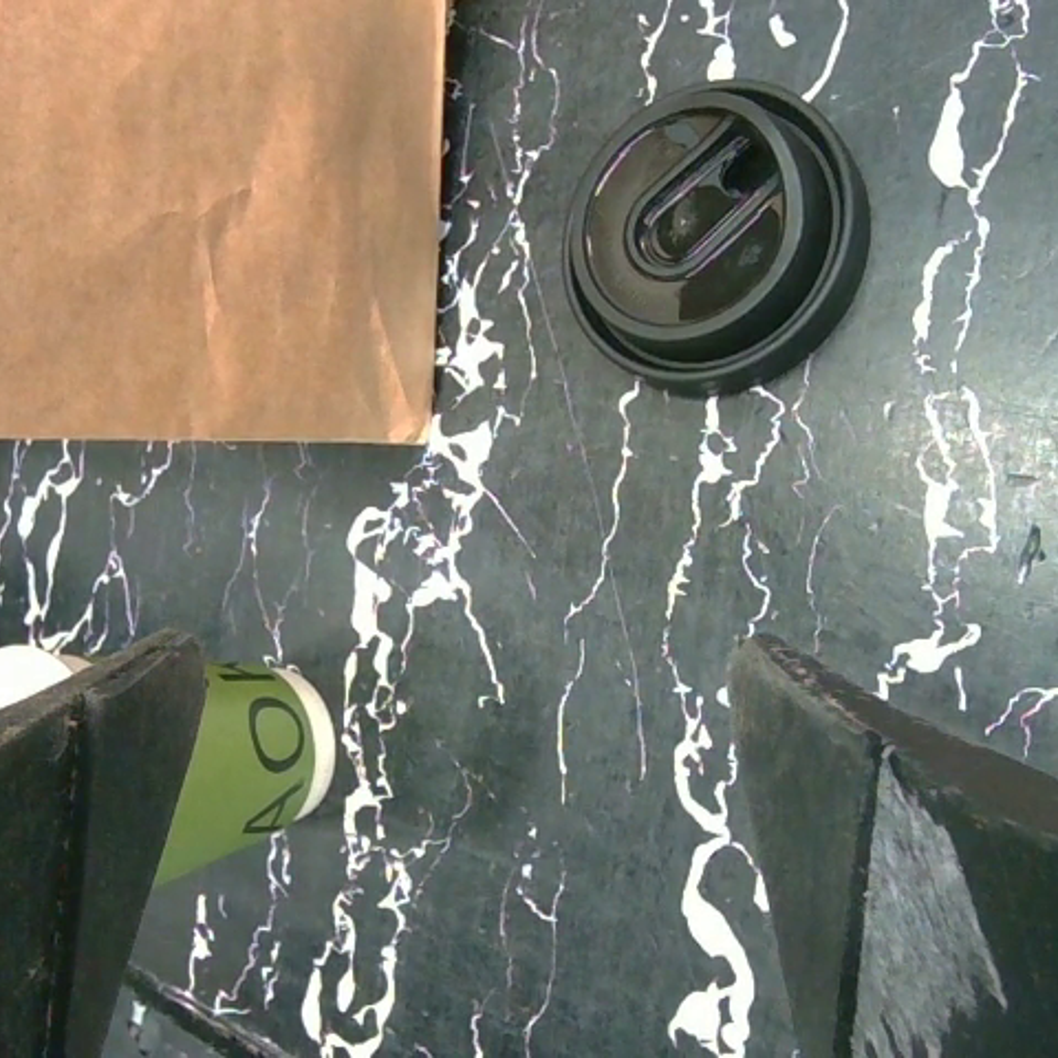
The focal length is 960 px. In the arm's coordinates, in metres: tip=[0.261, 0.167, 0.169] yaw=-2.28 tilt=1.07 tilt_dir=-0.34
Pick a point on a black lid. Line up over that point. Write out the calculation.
Black lid: at (717, 232)
Where the gripper would land: (765, 637)
Gap right in the picture ~ 0.000 m
Gap up in the picture ~ 0.112 m
Picture right, in the arm's axes = (cos(yaw), sin(yaw)) = (cos(-2.28), sin(-2.28)) = (-0.651, -0.759)
Picture up, in the arm's axes = (-sin(yaw), cos(yaw)) = (0.759, -0.651)
Move = gap right * picture right + gap up * picture up = 0.000 * (-0.651, -0.759) + 0.112 * (0.759, -0.651) = (0.085, -0.073) m
Target = tip + move = (0.261, 0.167) + (0.085, -0.073) = (0.346, 0.094) m
Distance to move = sqrt(0.085**2 + (-0.073)**2) = 0.112 m
Lined up to begin with (within 0.02 m)? 0.112 >= 0.02, so no
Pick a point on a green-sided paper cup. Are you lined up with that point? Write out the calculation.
Green-sided paper cup: at (263, 759)
Where the gripper would land: (765, 637)
Gap right in the picture ~ -0.161 m
Gap up in the picture ~ -0.042 m
Picture right, in the arm's axes = (cos(yaw), sin(yaw)) = (cos(-2.28), sin(-2.28)) = (-0.651, -0.759)
Picture up, in the arm's axes = (-sin(yaw), cos(yaw)) = (0.759, -0.651)
Move = gap right * picture right + gap up * picture up = -0.161 * (-0.651, -0.759) + (-0.042) * (0.759, -0.651) = (0.073, 0.150) m
Target = tip + move = (0.261, 0.167) + (0.073, 0.150) = (0.334, 0.317) m
Distance to move = sqrt(0.073**2 + 0.150**2) = 0.167 m
Lined up (within 0.02 m)? 0.167 >= 0.02, so no
